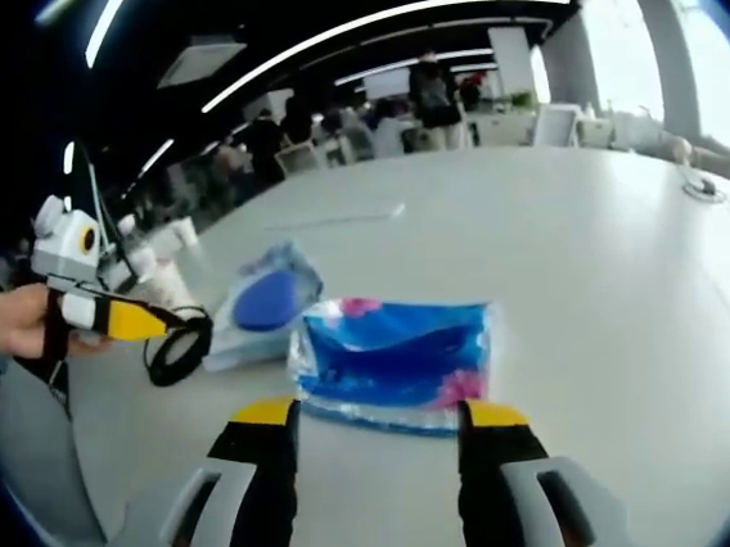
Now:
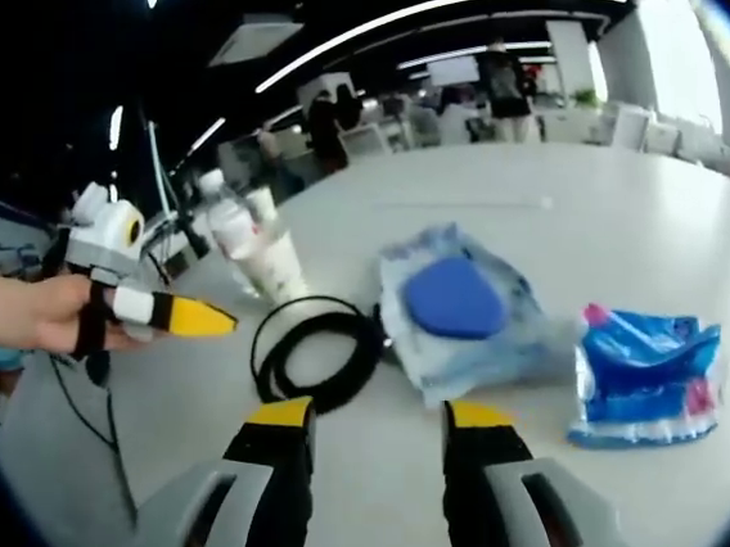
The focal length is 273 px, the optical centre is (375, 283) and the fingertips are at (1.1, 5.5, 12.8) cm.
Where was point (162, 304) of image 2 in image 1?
[102, 309]
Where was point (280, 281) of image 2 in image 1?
[169, 297]
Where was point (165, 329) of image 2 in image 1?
[105, 333]
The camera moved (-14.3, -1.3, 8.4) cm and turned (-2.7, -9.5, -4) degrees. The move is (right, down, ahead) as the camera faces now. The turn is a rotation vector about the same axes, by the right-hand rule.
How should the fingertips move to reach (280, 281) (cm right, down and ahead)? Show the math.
Same point in image 1: (169, 297)
Lens distortion: too large to triangulate
Estimated depth ≈ 27.5 cm
Right of the camera ≈ -10.0 cm
Down from the camera ≈ -0.2 cm
Offset = (right, down, depth) - fingertips = (-10.0, -0.2, 27.5) - (1.1, 5.5, 12.8) = (-11.1, -5.7, 14.7) cm
Is that point where the fingertips would close? no
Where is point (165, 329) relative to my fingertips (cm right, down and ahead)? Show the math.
Same point in image 1: (105, 333)
Lens distortion: too large to triangulate
Estimated depth ≈ 14.7 cm
Right of the camera ≈ -14.7 cm
Down from the camera ≈ 3.2 cm
Offset = (right, down, depth) - fingertips = (-14.7, 3.2, 14.7) - (1.1, 5.5, 12.8) = (-15.8, -2.3, 1.9) cm
Is that point where the fingertips would close? no
